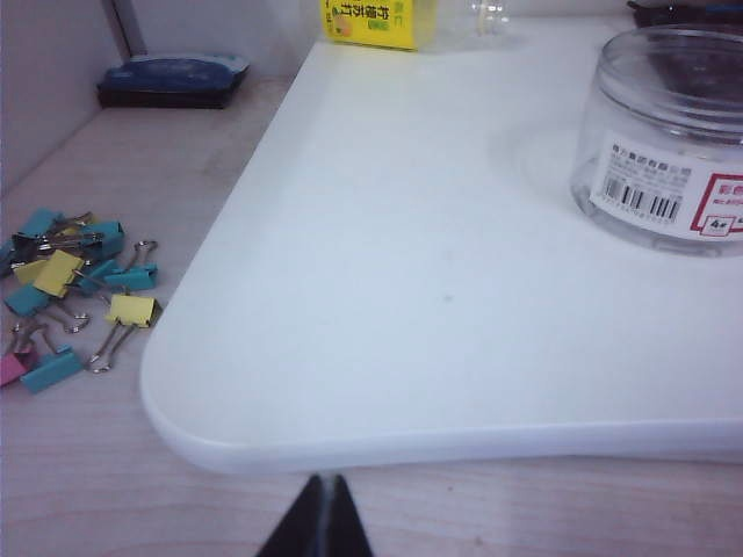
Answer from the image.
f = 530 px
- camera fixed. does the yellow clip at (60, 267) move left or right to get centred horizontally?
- Right
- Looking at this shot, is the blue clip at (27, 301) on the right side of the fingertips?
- No
